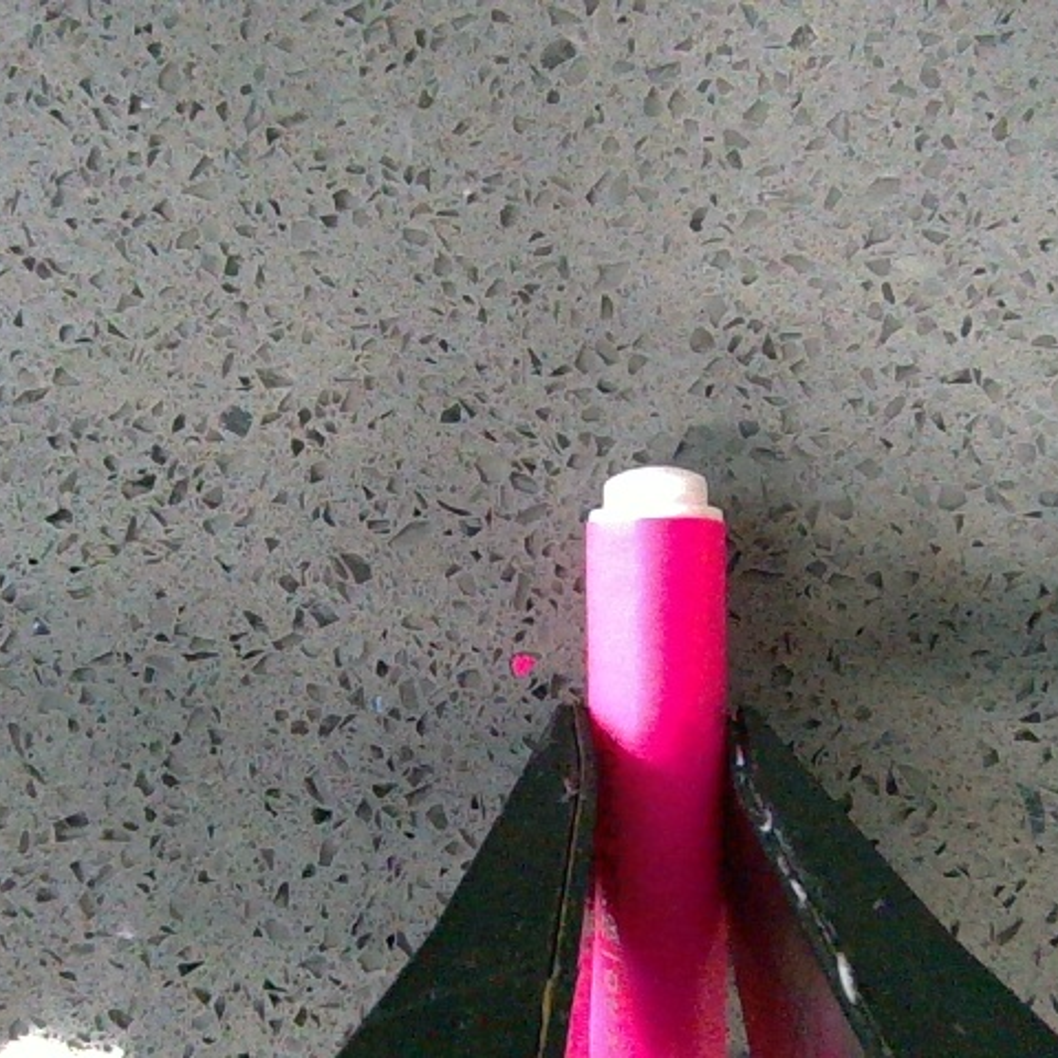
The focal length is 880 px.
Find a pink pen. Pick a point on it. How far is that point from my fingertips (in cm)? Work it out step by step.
Where the fingertips would meet: pixel (627, 737), depth: about 10.0 cm
Pink pen: pixel (653, 981), depth: about 8.6 cm
Forward = object depth - fingertip depth = 8.6 - 10.0 = -1.4 cm
Right of the fingertips: about 0.2 cm
Down from the fingertips: about 2.1 cm
Distance = sqrt(forward^2 + right^2 + down^2) = sqrt((-1.4)^2 + 0.2^2 + 2.1^2) = 2.5 cm
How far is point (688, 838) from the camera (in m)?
0.087
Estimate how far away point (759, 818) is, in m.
0.079
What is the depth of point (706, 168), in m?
0.106
